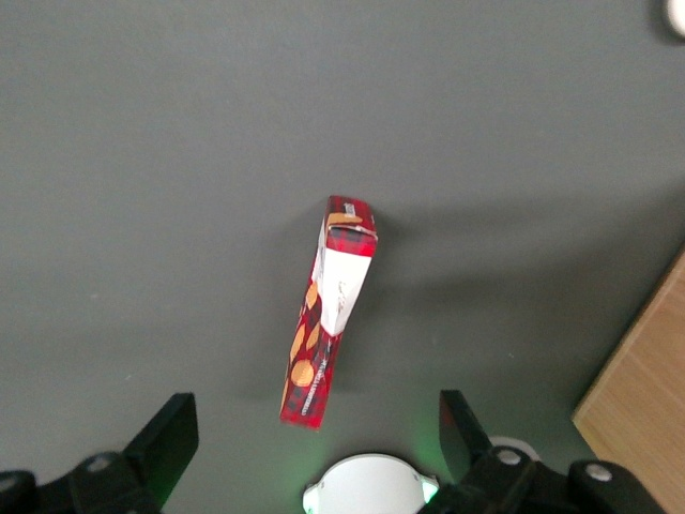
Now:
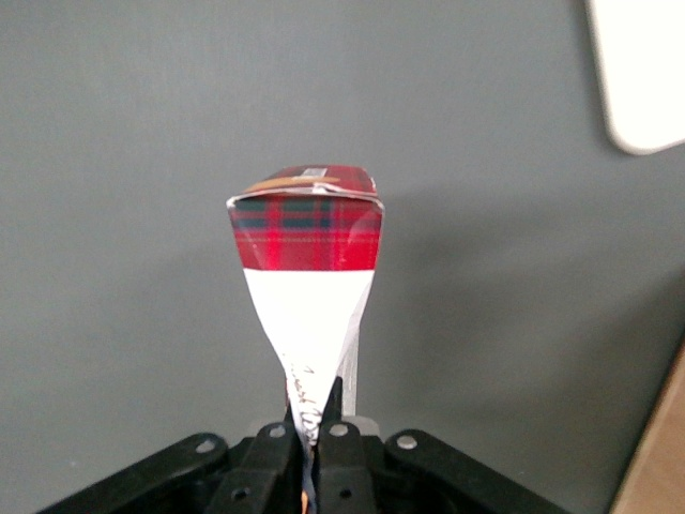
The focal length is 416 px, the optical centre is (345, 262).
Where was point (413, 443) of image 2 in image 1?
on the gripper
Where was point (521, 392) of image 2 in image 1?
[523, 267]
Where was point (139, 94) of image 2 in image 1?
out of view
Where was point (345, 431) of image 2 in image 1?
on the gripper
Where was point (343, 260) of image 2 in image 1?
moved
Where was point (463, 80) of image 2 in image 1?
out of view
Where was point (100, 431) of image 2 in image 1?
[132, 256]
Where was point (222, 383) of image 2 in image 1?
[251, 223]
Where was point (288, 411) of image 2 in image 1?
on the gripper
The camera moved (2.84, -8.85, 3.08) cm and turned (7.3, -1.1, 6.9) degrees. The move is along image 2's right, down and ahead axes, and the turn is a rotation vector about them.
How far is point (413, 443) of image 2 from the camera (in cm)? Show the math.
Match in image 1: it moves with the camera, so can't triangulate
Estimated depth ≈ 10.6 cm
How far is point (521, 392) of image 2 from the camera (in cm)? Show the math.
Match in image 1: (523, 267)
Lens distortion: small
Corrected for the turn = (523, 267) rotated by (-7.3, 1.1, -6.9) degrees = (536, 298)
Parallax in y = 298 - 392 = -94 px
Pixels from centre = 298 - 262 = 36 px
Depth = (focal length * move down - pixels from centre * move ahead) / parallax = (416 * (-8.85) - 36 * 3.08) / (-94) = (-3681.6 - 110.88) / (-94) = -3792.48 / (-94) = 40.3 cm
